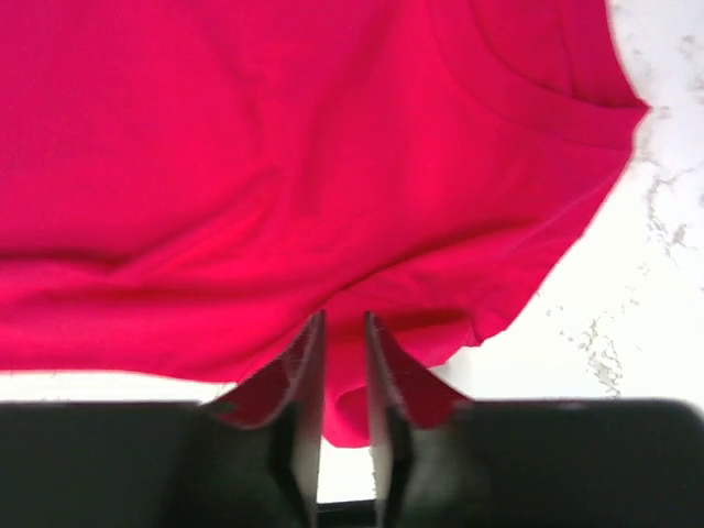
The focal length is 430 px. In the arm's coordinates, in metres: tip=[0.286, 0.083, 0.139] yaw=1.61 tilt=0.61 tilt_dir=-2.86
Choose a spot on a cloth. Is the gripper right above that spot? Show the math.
Cloth: at (226, 169)
Spot straight below the gripper: (379, 244)
Error right in the image ≈ -0.094 m
Error up in the image ≈ 0.045 m
Image right, in the arm's axes = (cos(yaw), sin(yaw)) = (cos(1.61), sin(1.61)) = (-0.039, 0.999)
Image up, in the arm's axes = (-sin(yaw), cos(yaw)) = (-0.999, -0.039)
Move = error right × image right + error up × image up = -0.094 × (-0.039, 0.999) + 0.045 × (-0.999, -0.039) = (-0.041, -0.096) m
New position = tip + move = (0.286, 0.083) + (-0.041, -0.096) = (0.245, -0.013) m
Length of the move = √((-0.041)² + (-0.096)²) = 0.104 m
Lined up (within 0.02 m)? 0.104 ≥ 0.02, so no
